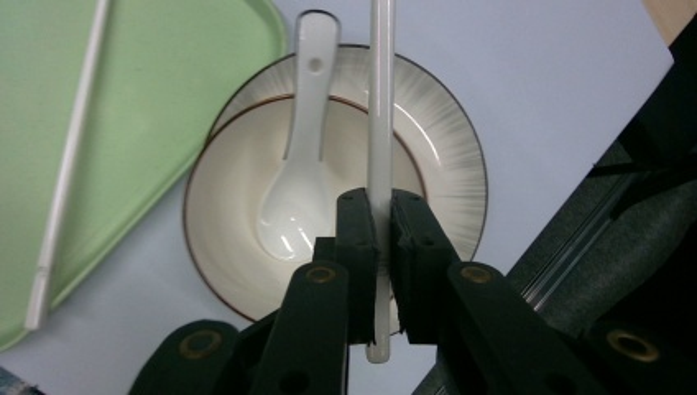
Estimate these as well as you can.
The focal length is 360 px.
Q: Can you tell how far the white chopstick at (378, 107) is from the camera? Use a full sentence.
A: The estimated depth of the white chopstick at (378, 107) from the camera is 9.5 centimetres.
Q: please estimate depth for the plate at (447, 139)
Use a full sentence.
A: In this image, the depth of the plate at (447, 139) is roughly 24.0 centimetres.
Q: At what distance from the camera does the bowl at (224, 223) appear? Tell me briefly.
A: The bowl at (224, 223) sits 19.1 centimetres from the camera.
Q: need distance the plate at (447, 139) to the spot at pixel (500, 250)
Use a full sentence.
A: The estimated distance from the spot at pixel (500, 250) to the plate at (447, 139) is 10.3 centimetres.
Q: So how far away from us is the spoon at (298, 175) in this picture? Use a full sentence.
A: The z-distance from the camera to the spoon at (298, 175) is 19.1 centimetres.
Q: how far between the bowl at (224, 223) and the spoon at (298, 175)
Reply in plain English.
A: Straight-line distance, the bowl at (224, 223) to the spoon at (298, 175): 4.7 centimetres.
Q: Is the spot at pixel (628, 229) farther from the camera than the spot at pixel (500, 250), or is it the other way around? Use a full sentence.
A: Of the two, the spot at pixel (628, 229) and the spot at pixel (500, 250), the farther is the spot at pixel (628, 229).
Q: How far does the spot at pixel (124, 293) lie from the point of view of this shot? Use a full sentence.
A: The distance from the camera to the spot at pixel (124, 293) is 21.7 centimetres.
